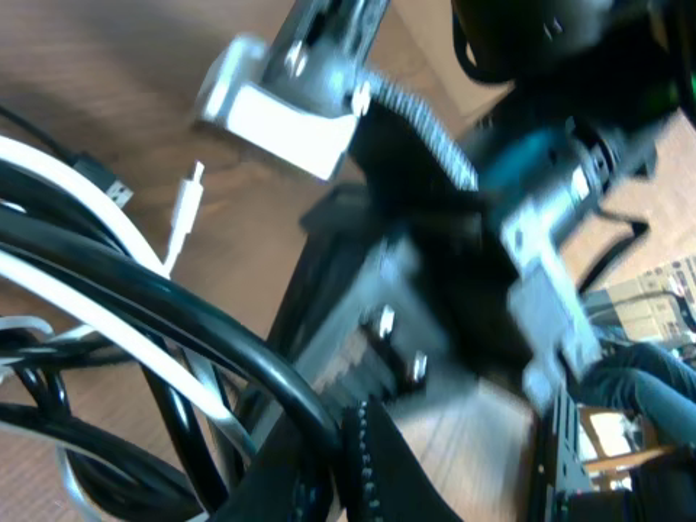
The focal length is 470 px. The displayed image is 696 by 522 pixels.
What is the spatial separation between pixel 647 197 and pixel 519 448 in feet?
1.814

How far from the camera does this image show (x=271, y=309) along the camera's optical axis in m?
0.314

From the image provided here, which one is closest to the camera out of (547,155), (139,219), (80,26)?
(547,155)

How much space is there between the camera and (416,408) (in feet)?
0.485

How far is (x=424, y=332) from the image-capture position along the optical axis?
0.141m

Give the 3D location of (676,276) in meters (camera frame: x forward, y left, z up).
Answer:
(2.552, -1.764, -0.082)

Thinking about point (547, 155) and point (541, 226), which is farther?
point (547, 155)

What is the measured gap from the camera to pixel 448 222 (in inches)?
4.98

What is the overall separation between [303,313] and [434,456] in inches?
11.47

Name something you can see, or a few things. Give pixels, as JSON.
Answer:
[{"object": "thin white cord", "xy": [15, 154]}]

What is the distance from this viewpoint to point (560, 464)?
0.485m

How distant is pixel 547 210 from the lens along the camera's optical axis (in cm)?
14.9

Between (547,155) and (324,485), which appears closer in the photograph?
(324,485)

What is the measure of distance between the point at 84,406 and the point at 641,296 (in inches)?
115.95

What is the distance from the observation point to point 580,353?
5.15 inches

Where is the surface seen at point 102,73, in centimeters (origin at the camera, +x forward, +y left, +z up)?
(28.8, 15.4, 11.7)

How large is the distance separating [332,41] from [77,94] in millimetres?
218

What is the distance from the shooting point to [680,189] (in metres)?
0.793
